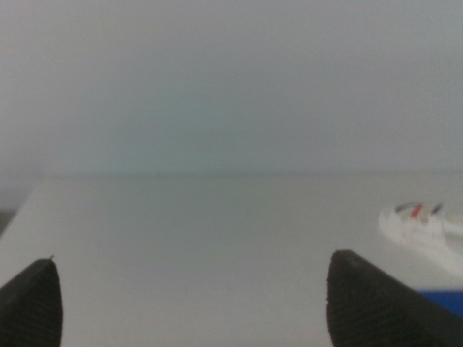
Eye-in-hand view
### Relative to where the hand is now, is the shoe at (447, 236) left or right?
right

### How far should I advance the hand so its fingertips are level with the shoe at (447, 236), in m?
0.30

